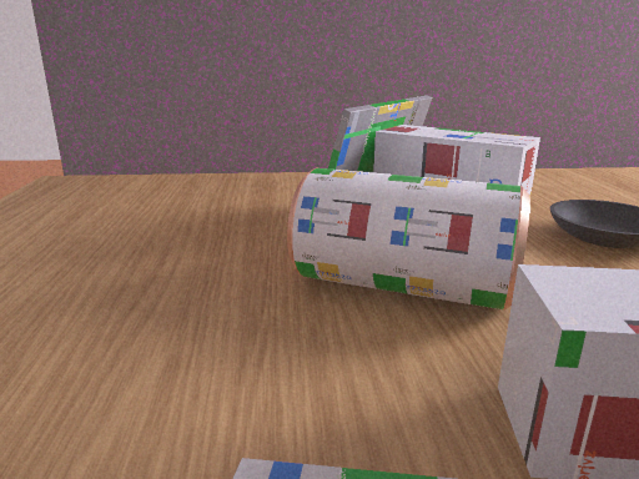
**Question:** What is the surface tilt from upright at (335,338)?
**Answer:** 90°.

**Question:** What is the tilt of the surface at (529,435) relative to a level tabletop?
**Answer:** 90°.

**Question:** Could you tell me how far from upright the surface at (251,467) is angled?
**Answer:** 78°.

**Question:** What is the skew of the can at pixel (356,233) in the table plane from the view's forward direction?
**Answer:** 70°.

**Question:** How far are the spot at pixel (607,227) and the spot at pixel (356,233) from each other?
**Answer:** 23.8 centimetres.

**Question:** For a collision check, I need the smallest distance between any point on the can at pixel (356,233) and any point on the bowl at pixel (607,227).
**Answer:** 8.2 centimetres.

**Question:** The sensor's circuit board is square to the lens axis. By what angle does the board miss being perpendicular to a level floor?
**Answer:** 21°.

